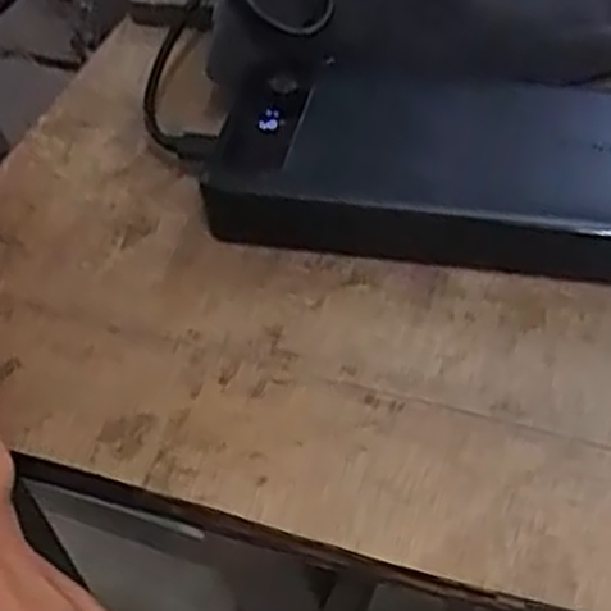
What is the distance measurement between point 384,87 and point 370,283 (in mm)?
75

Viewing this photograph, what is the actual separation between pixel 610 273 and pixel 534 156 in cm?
4.5

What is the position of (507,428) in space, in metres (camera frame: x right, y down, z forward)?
(0.060, 0.037, 0.284)

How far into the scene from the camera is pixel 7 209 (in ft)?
1.224

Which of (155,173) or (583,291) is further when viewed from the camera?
(155,173)

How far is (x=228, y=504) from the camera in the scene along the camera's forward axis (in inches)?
10.82

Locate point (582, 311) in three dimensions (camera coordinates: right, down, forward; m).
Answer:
(0.089, 0.002, 0.310)

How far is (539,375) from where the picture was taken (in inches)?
11.62

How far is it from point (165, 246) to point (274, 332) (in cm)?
5.8

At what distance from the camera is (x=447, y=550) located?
10.10 inches

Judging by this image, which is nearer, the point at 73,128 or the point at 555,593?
the point at 555,593

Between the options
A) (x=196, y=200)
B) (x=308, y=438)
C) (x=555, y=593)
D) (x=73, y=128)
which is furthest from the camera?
(x=73, y=128)

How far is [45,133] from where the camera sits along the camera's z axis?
1.301ft

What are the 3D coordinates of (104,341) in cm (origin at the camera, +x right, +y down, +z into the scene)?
(-6.4, 1.3, 32.2)

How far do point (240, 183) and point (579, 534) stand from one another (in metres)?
0.160

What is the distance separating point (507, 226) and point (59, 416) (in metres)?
0.152

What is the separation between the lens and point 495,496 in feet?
0.886

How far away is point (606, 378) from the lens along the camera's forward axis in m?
0.293

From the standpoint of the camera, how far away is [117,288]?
337 millimetres

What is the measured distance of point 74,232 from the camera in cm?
36.1

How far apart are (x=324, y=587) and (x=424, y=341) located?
52.6 cm

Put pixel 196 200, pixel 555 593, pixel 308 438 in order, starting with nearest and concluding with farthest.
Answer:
1. pixel 555 593
2. pixel 308 438
3. pixel 196 200
